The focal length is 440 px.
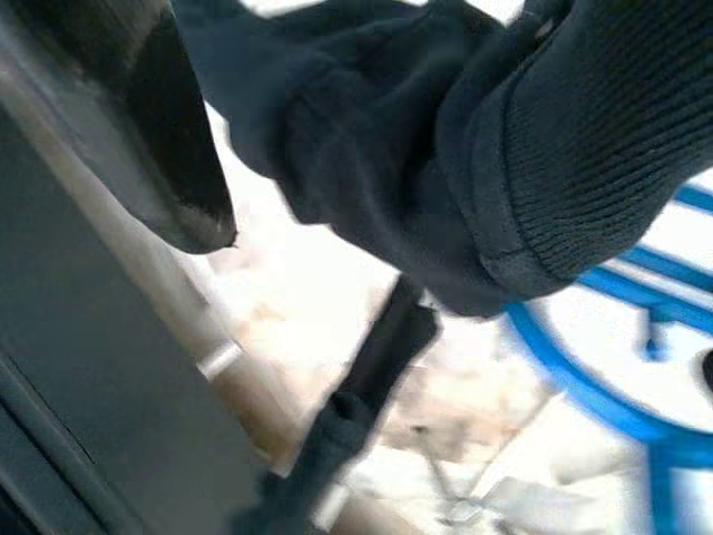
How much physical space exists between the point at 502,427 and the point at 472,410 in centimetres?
7.7

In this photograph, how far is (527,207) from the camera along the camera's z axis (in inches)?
3.08

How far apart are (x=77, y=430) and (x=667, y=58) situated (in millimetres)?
1116

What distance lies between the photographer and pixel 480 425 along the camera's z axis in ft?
3.43

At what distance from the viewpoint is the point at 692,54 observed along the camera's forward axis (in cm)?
6.4

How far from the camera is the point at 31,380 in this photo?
0.90 meters

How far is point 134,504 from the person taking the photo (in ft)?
3.05

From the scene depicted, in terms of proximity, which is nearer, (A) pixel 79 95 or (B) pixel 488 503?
(A) pixel 79 95

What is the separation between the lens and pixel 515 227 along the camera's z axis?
0.267 feet

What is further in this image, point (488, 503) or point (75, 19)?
point (488, 503)

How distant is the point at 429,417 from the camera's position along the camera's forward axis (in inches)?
43.20

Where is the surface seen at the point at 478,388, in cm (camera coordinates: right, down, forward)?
(28.4, 25.9, 101.3)

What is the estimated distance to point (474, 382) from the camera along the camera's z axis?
1.01 meters

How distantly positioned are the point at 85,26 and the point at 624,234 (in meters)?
0.09

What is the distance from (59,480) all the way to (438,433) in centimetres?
87.1

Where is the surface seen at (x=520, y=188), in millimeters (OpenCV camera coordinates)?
(29, -15, 78)

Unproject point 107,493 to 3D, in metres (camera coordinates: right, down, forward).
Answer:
(-0.518, 0.456, 0.919)

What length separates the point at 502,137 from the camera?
0.08m

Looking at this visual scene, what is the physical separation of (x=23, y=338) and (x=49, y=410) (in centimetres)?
16.0
